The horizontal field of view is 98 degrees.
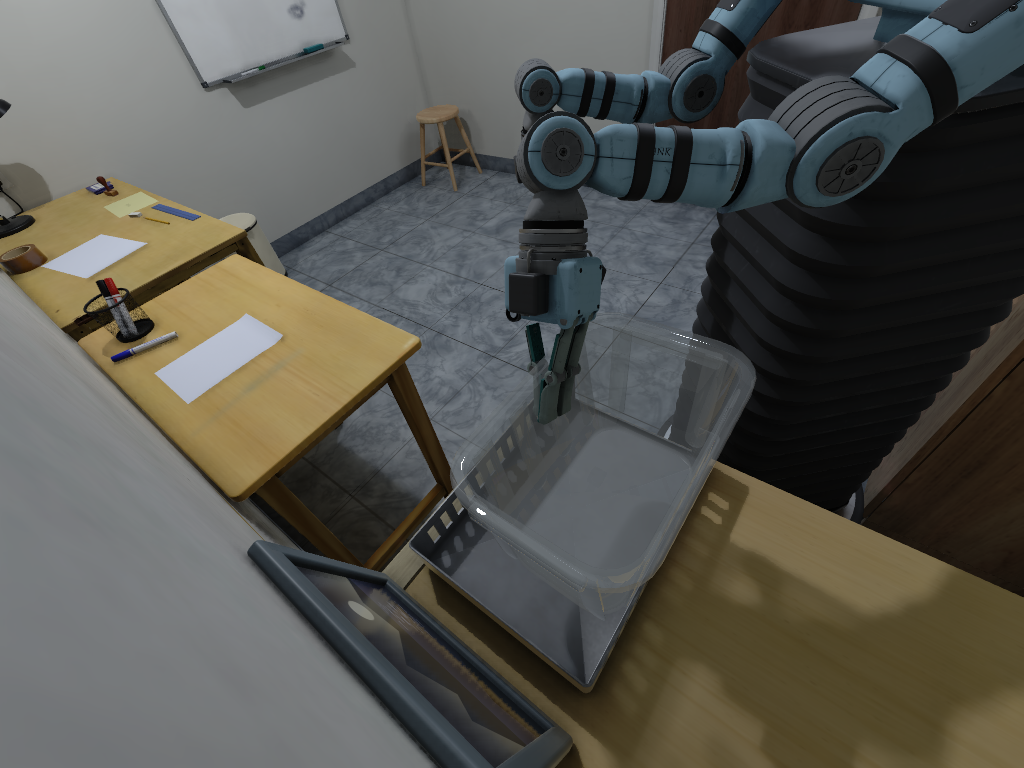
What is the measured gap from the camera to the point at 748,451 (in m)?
0.847

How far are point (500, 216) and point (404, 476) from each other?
188.1cm

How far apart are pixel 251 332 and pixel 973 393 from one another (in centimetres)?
149.4

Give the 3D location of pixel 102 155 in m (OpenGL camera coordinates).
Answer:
(-1.859, 1.038, -2.021)

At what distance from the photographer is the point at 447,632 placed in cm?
50.9

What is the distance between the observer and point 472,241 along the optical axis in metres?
2.647

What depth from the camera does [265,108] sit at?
8.079 feet

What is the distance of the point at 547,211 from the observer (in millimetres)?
377

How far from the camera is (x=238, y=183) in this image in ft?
8.178

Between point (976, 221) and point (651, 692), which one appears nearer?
point (651, 692)

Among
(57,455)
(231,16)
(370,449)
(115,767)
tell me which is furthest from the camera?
(231,16)

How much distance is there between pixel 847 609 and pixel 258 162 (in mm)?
3121

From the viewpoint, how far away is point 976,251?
0.540 meters

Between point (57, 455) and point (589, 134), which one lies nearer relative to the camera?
point (57, 455)

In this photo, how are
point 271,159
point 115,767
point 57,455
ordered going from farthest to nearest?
point 271,159, point 57,455, point 115,767

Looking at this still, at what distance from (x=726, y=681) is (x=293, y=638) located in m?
0.435

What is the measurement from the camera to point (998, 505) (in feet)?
3.120

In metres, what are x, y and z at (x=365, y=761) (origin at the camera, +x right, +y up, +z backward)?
(-0.059, -0.153, -0.181)

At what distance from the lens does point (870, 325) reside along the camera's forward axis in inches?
23.69

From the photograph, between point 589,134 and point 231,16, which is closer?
point 589,134

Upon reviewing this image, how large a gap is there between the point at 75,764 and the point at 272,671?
0.432 feet

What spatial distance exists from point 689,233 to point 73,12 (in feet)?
9.452

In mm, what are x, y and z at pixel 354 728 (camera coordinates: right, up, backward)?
(-74, -161, -208)
